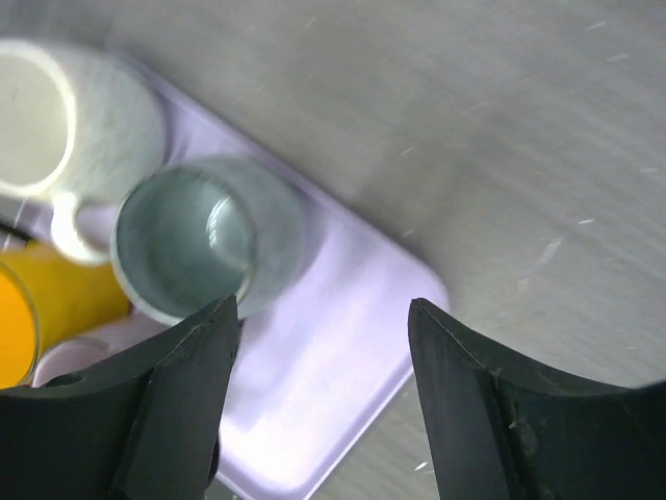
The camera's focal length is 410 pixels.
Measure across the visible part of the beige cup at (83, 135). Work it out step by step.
Real size ≈ 12.9 cm
Edges: (83, 48), (83, 264)
Size in pixels = 264 - 48 = 216 px
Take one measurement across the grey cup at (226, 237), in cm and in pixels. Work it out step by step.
Real size ≈ 10.6 cm
Edges: (111, 249), (305, 229)
Size in pixels = sqrt((305 - 111)^2 + (249 - 229)^2) = 195 px
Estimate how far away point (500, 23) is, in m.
0.234
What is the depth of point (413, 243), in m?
0.264
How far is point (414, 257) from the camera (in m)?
0.265
